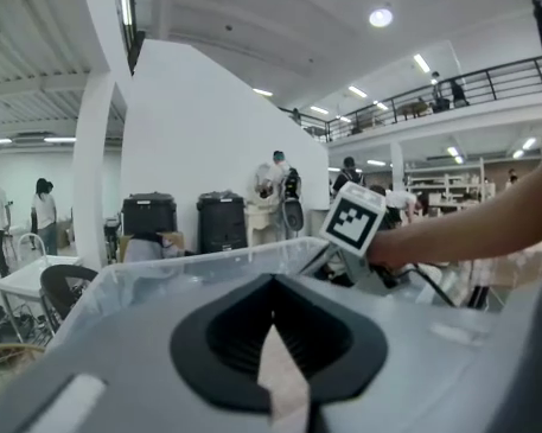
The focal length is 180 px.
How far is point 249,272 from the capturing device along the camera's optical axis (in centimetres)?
51.7

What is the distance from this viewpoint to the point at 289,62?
496.0cm

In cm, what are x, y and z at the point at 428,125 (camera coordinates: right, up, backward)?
(386.7, 204.8, -312.1)

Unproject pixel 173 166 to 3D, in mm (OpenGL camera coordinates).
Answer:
(-1376, 670, -2253)

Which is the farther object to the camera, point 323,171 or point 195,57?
point 323,171

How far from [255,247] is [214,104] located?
282.3cm

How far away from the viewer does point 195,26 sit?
3123 mm

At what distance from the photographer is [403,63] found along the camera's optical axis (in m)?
4.069

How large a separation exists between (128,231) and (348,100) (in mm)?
9306

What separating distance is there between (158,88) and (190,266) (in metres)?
2.912

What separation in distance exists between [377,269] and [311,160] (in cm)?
387.1

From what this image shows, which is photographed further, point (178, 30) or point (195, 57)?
point (178, 30)

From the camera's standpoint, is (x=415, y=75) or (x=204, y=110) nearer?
(x=204, y=110)

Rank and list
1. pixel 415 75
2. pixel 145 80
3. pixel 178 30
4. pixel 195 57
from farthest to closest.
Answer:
pixel 415 75, pixel 178 30, pixel 195 57, pixel 145 80

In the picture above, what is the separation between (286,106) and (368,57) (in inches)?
165.17

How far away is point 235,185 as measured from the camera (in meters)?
2.816

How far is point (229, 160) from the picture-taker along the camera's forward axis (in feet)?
8.910

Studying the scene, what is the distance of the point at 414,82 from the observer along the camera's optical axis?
16.131 ft

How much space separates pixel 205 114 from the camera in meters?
2.406

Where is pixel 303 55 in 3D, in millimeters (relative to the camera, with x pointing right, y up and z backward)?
(1147, 5483, -4578)

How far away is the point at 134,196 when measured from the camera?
1.621 metres

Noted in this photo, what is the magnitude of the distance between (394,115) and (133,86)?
6.027 m

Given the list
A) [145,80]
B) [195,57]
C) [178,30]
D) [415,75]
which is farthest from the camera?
[415,75]
